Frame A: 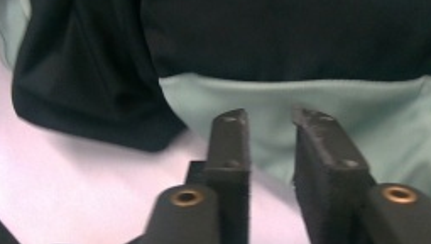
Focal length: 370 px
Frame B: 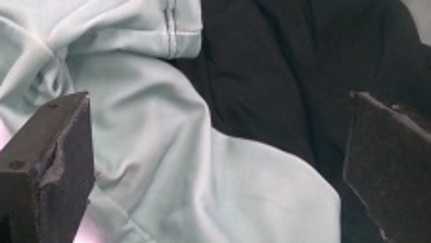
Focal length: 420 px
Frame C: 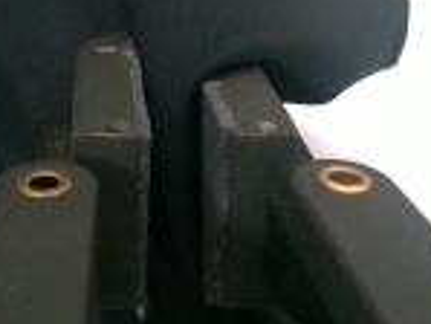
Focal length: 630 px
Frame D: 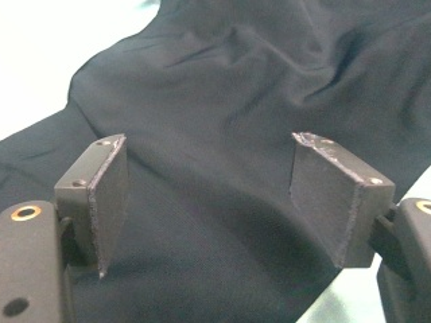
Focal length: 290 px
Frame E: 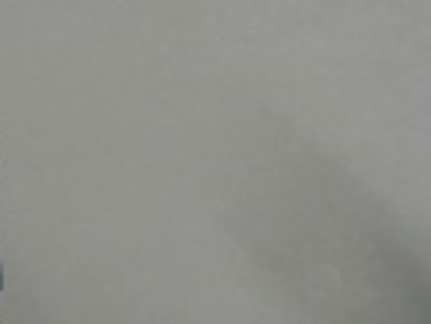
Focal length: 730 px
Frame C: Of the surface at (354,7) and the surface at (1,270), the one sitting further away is the surface at (354,7).
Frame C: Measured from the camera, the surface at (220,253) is 8.9 centimeters away.
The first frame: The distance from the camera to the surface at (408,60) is 13.6 centimeters.
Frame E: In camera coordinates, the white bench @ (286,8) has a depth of 18.5 centimeters.
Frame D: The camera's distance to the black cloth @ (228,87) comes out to 16.9 centimeters.
